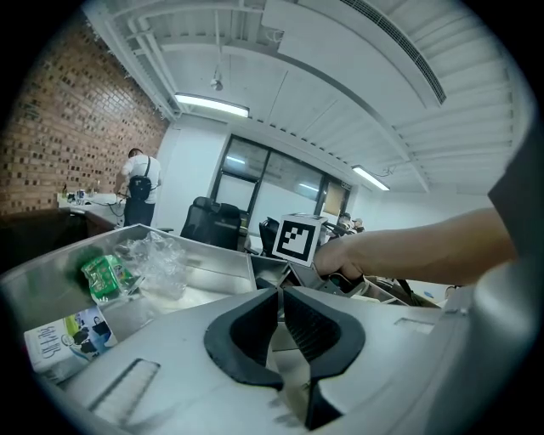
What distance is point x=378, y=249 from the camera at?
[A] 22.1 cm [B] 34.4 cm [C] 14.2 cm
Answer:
[C]
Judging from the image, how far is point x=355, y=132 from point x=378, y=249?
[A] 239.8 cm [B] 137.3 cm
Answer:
[A]
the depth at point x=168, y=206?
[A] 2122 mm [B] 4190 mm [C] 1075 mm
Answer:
[A]
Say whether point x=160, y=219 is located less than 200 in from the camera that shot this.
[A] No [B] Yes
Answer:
[B]
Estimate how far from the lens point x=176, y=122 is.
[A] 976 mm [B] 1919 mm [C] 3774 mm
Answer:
[B]
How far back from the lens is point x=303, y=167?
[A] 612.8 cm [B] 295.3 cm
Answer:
[B]
